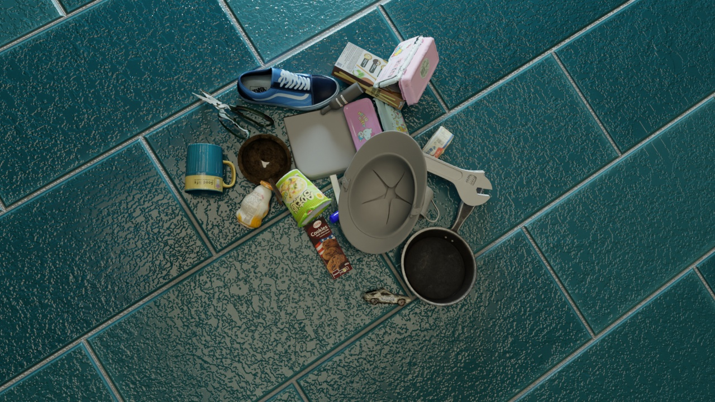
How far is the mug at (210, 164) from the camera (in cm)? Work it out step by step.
Opposite edges: (185, 173), (236, 173)
Actual size parallel to the image plane ≈ 11.6 cm
Apparent size = 236 - 185 = 51 px
Focal length ≈ 510 px
Depth = focal length × actual size / apparent size = 510 × 11.6 / 51 = 116.0 cm
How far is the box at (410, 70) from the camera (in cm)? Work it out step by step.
Opposite edges: (433, 38), (402, 97)
Actual size parallel to the image plane ≈ 16.1 cm
Apparent size = √((433 - 402)² + (97 - 38)²) = 67 px
Depth = focal length × actual size / apparent size = 510 × 16.1 / 67 = 122.6 cm
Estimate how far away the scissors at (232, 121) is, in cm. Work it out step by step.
Opposite edges: (193, 94), (274, 122)
Actual size parallel to the image plane ≈ 20.2 cm
Apparent size = √((274 - 193)² + (122 - 94)²) = 86 px
Depth = focal length × actual size / apparent size = 510 × 20.2 / 86 = 119.8 cm
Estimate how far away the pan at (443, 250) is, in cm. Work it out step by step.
Opposite edges: (461, 195), (461, 299)
Actual size parallel to the image plane ≈ 25.1 cm
Apparent size = 299 - 195 = 104 px
Depth = focal length × actual size / apparent size = 510 × 25.1 / 104 = 123.1 cm
